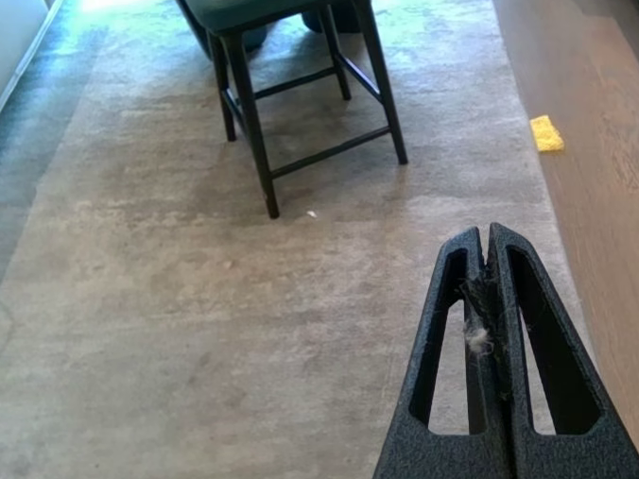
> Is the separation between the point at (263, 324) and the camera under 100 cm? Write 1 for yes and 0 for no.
0
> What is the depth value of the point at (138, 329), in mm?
I'd say 1522 mm.
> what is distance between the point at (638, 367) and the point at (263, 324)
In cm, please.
Close to 85.7 cm.
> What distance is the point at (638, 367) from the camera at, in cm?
I'd say 120.2 cm.
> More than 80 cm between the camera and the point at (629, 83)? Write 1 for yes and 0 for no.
1
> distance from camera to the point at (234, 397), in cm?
About 135.1 cm.
